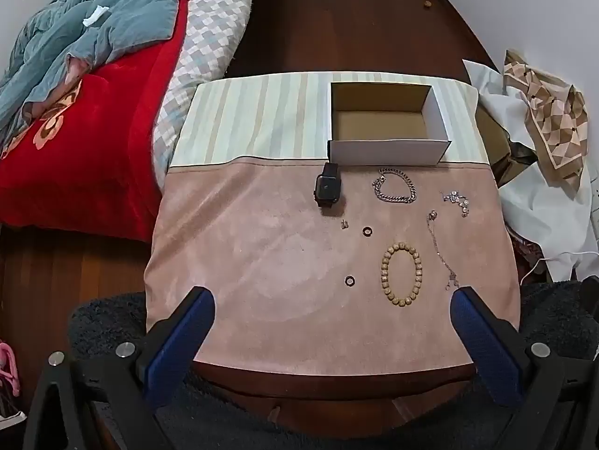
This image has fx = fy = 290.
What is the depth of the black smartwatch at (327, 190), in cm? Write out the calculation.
True size ≈ 6.6 cm
Endpoints: (324, 207), (333, 163)
Size in the image = √((333 - 324)² + (207 - 163)²) = 45 px
Distance = focal length · true size / size in the image = 290 · 6.6 / 45 = 42.5 cm
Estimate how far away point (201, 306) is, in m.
0.10
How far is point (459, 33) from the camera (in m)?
1.32
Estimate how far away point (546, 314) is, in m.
0.31
